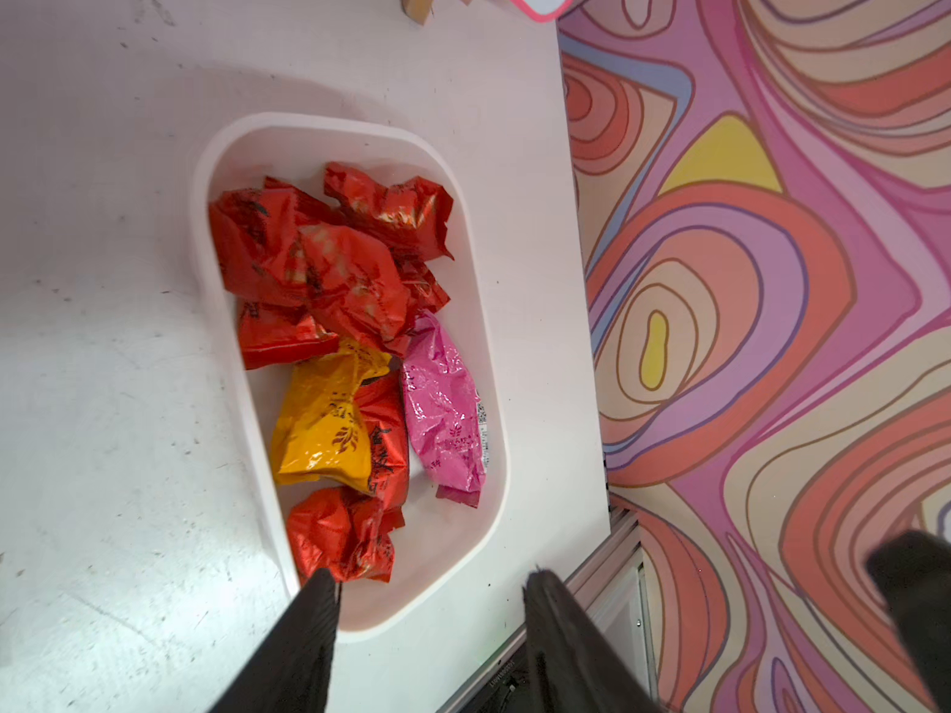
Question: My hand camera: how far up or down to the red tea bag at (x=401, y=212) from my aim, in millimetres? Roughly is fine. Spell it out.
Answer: Up by fifty-three millimetres

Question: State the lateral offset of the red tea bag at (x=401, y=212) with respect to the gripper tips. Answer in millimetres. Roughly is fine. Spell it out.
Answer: Left by sixteen millimetres

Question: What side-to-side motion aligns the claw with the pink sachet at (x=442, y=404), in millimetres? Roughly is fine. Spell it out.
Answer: Right by nine millimetres

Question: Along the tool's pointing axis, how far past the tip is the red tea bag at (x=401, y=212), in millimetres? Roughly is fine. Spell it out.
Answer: One hundred eighty-five millimetres

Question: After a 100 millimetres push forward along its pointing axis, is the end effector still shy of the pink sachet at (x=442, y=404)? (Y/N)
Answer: Y

